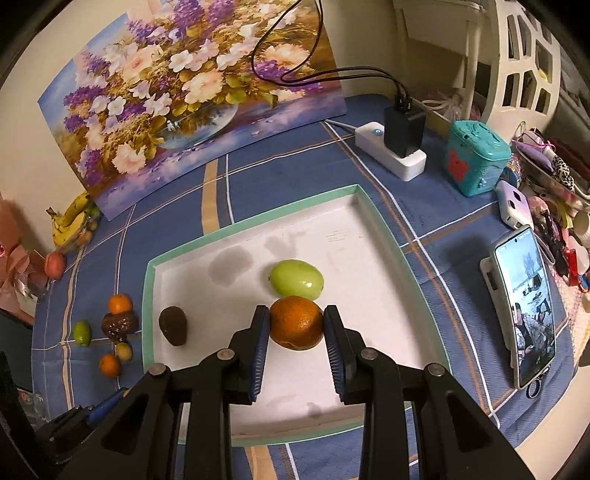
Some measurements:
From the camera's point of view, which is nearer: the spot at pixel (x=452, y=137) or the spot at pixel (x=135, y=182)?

the spot at pixel (x=452, y=137)

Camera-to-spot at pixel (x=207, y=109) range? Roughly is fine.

31 cm

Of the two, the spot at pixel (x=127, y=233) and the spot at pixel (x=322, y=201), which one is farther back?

the spot at pixel (x=127, y=233)

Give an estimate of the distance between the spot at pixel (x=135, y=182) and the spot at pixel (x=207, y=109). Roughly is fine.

21 cm

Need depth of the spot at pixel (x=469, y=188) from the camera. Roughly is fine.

22 cm

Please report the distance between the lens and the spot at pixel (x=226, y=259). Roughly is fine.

26 cm

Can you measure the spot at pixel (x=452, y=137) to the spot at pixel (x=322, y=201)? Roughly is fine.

20 cm

